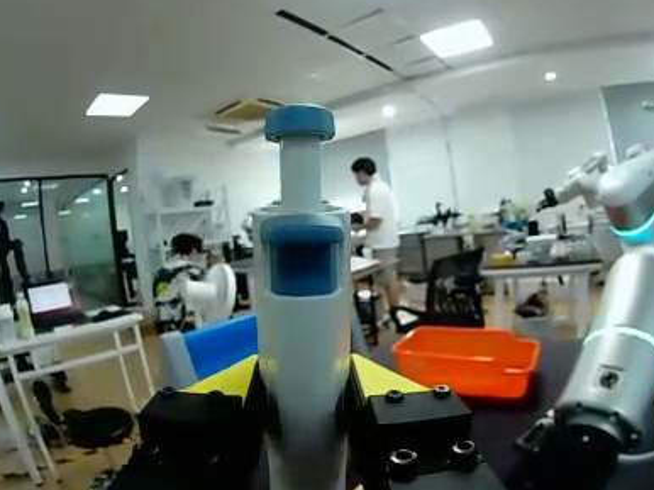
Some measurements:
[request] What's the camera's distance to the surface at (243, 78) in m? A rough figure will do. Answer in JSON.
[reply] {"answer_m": 3.3}
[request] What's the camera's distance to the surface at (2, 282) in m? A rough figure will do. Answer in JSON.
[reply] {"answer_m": 1.9}
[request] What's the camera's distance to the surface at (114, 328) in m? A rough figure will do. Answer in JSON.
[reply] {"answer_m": 1.5}
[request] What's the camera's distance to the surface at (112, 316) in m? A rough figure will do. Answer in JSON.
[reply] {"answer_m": 1.7}
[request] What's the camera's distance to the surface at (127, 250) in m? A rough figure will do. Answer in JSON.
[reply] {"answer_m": 5.4}
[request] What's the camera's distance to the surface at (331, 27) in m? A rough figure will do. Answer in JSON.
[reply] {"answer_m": 2.5}
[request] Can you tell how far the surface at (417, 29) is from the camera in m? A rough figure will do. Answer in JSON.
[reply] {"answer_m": 2.7}
